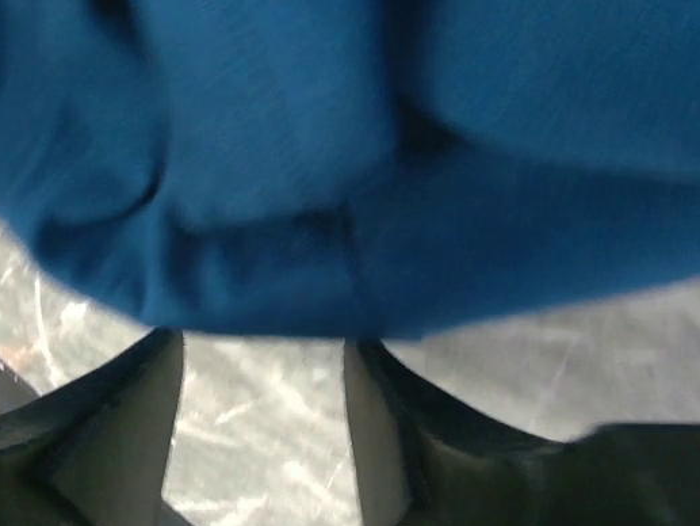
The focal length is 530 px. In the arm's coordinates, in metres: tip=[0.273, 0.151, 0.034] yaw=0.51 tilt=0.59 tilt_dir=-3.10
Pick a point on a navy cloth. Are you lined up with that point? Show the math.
Navy cloth: at (303, 141)
Going straight down, the gripper lands at: (304, 288)
Offset right in the image ≈ 0.023 m
Offset up in the image ≈ 0.067 m
Image right, in the arm's axes = (cos(yaw), sin(yaw)) = (cos(0.51), sin(0.51)) = (0.873, 0.488)
Image up, in the arm's axes = (-sin(yaw), cos(yaw)) = (-0.488, 0.873)
Move = offset right × image right + offset up × image up = 0.023 × (0.873, 0.488) + 0.067 × (-0.488, 0.873) = (-0.013, 0.070) m
New position = tip + move = (0.273, 0.151) + (-0.013, 0.070) = (0.260, 0.221) m
Length of the move = √((-0.013)² + 0.070²) = 0.071 m
Lined up (within 0.02 m)? 0.071 ≥ 0.02, so no
